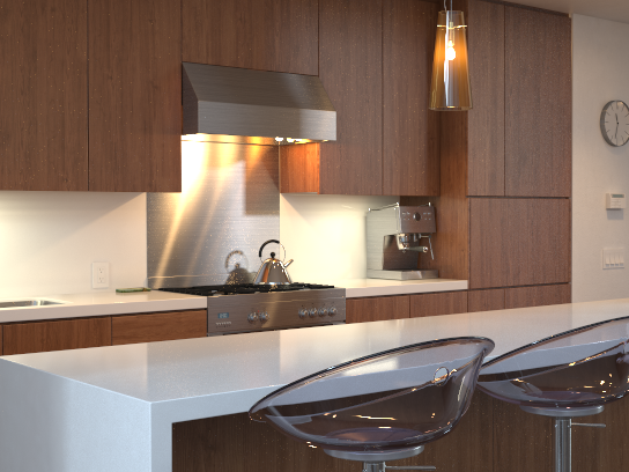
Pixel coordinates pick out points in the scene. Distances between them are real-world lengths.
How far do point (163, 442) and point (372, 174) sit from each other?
3624mm

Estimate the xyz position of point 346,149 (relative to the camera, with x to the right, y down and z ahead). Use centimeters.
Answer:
(17, -47, 557)

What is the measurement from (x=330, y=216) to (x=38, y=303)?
180cm

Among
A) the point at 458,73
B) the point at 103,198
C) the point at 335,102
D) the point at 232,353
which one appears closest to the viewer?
the point at 232,353

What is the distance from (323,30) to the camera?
17.9 feet

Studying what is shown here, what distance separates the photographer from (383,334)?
329cm

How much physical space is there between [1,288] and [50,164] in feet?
2.21

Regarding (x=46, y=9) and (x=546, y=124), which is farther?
(x=546, y=124)

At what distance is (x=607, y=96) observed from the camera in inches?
257

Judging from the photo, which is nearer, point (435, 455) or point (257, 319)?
point (435, 455)

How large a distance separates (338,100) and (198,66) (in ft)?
2.83

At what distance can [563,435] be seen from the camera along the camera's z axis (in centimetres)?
251

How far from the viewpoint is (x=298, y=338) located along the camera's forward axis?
3.23 m

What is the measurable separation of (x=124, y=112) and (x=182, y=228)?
0.82 metres

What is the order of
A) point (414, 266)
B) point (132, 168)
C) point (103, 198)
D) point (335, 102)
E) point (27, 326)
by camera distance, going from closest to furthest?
point (27, 326) → point (132, 168) → point (103, 198) → point (335, 102) → point (414, 266)

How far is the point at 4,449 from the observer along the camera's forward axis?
2.87 m

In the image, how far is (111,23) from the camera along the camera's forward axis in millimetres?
4771

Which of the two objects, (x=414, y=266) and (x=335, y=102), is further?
(x=414, y=266)

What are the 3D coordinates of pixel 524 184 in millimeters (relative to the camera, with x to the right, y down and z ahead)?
(1260, -310, 6078)

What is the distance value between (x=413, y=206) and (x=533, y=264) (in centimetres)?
86

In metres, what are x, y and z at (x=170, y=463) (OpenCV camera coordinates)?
(-0.30, 0.48, 2.21)

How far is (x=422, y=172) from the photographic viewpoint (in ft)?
19.3

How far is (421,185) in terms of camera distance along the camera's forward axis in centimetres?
589
